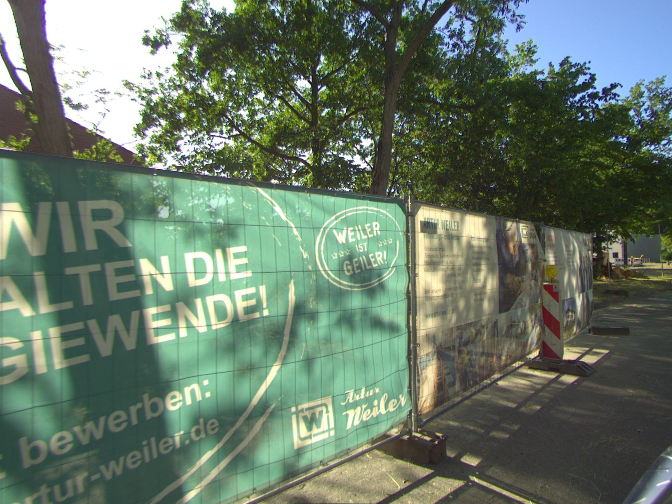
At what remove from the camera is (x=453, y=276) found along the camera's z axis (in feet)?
12.8

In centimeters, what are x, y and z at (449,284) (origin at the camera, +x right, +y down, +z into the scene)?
(104, 29, 381)

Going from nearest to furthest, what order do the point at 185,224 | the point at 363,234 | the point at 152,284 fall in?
the point at 152,284 → the point at 185,224 → the point at 363,234

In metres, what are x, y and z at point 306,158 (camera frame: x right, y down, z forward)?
(-0.99, -3.04, 14.09)

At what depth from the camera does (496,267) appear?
4592 mm

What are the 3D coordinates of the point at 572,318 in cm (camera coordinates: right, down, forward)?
(365, 99, 641)

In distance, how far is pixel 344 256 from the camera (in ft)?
9.54

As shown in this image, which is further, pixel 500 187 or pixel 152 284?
pixel 500 187

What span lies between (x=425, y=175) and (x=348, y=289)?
10.6 metres

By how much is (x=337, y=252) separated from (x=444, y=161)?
58.8ft

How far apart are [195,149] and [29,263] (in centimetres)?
841

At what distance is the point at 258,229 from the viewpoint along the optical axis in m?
2.51

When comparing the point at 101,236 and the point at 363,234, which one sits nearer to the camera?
the point at 101,236

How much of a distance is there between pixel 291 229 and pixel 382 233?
0.82 m

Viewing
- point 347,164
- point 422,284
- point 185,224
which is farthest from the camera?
point 347,164

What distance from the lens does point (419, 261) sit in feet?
11.4

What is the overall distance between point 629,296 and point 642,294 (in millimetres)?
1629

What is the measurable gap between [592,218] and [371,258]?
62.7 ft

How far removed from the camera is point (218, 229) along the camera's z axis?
2.36 meters

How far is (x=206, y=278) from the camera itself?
2283mm

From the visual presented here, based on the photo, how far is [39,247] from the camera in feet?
5.89

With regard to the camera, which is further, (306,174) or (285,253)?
(306,174)

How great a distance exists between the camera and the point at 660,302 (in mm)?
13097
